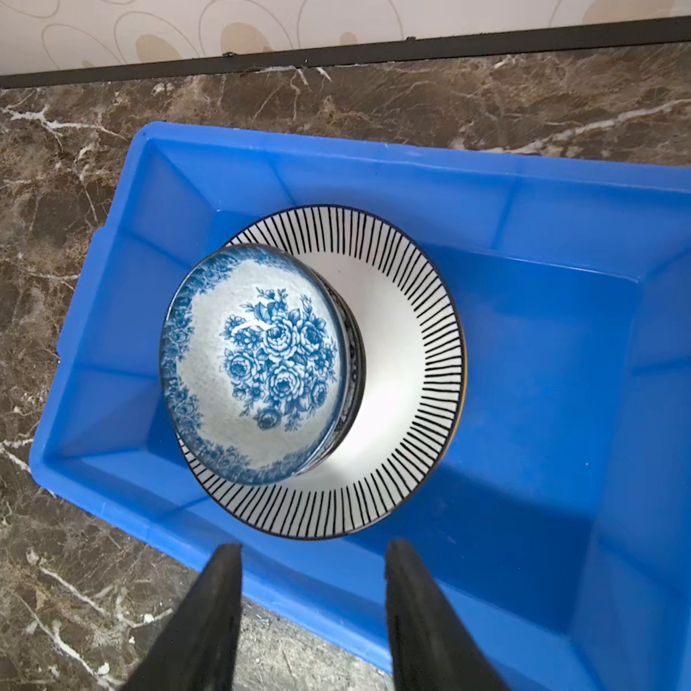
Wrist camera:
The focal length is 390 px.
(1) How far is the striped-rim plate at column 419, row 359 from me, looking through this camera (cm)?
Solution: 24.8
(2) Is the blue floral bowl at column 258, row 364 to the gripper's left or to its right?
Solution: left
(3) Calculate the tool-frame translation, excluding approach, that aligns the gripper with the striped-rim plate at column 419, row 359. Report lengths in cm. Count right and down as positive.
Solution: [7.0, 3.4]
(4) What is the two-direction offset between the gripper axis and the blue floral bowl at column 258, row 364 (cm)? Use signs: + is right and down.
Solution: [-3.3, 3.8]
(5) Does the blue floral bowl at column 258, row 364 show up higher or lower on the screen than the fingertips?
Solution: higher
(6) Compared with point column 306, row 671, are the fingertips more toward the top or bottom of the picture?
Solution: top
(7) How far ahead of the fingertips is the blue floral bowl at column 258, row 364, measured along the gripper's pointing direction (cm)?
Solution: 15.6
